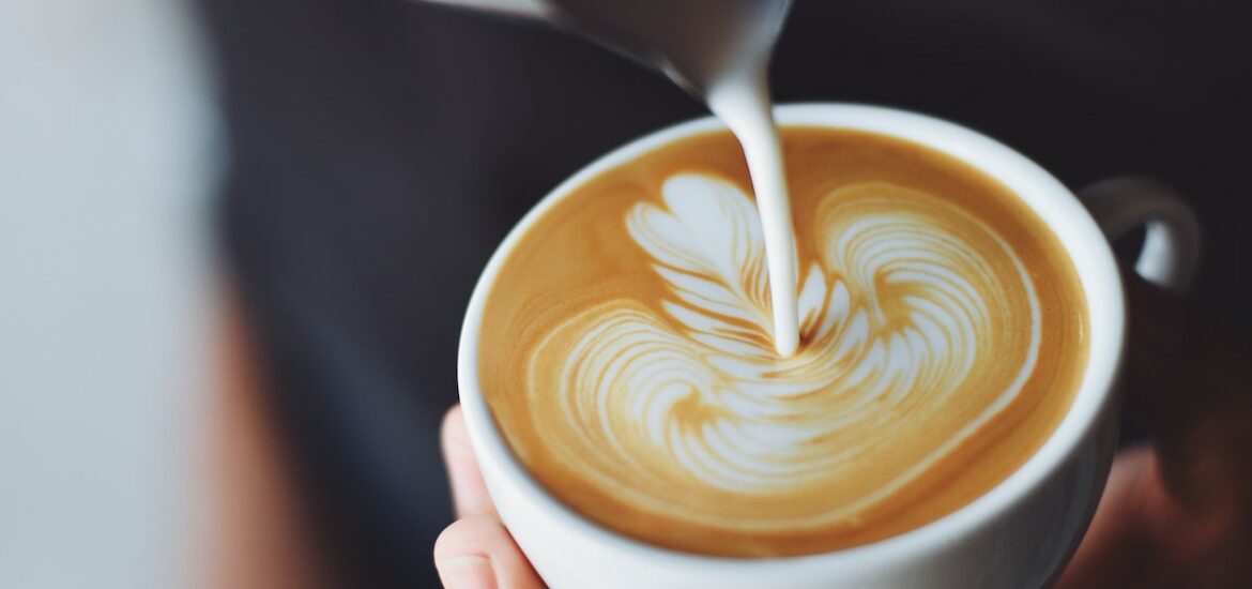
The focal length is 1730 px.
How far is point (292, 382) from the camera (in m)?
0.408
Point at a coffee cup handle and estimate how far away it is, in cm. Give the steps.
Location: (1160, 222)
Endpoints: (1103, 181), (1194, 273)
Span in the image = sqrt((1194 - 1103)^2 + (273 - 181)^2) = 129 px
Real span ≈ 2.3 cm
Distance from the camera = focal length * real span / span in the image = 1730 * 2.3 / 129 = 30.8 cm
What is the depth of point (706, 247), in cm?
29.2
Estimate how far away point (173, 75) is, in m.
0.432
